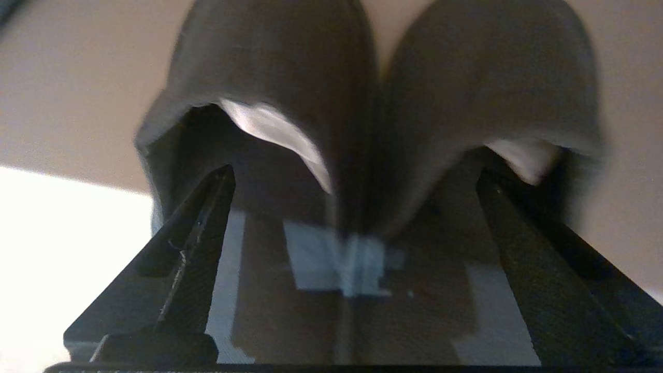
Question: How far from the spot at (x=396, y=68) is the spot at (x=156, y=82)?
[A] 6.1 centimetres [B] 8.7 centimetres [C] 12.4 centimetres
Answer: C

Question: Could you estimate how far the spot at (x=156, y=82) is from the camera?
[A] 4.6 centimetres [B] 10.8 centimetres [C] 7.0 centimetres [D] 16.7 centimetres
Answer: D

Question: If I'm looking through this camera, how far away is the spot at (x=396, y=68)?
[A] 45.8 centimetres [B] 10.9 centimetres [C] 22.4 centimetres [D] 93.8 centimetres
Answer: B

